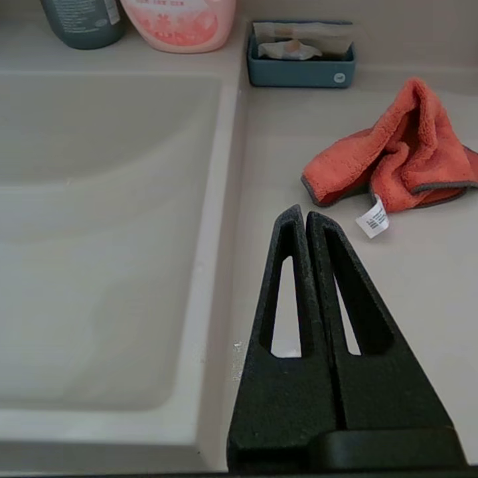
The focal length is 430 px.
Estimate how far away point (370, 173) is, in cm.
35.0
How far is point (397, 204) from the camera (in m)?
0.343
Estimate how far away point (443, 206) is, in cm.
35.6
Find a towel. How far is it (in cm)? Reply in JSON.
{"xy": [403, 157], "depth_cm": 34.1}
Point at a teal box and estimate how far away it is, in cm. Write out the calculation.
Position in the image: (315, 74)
Opposite edges: (247, 57), (355, 72)
Apparent span = √((355 - 247)² + (72 - 57)²) = 109 px
Actual span ≈ 10.6 cm
Distance from the camera = focal length · actual span / apparent span = 430 · 10.6 / 109 = 41.8 cm
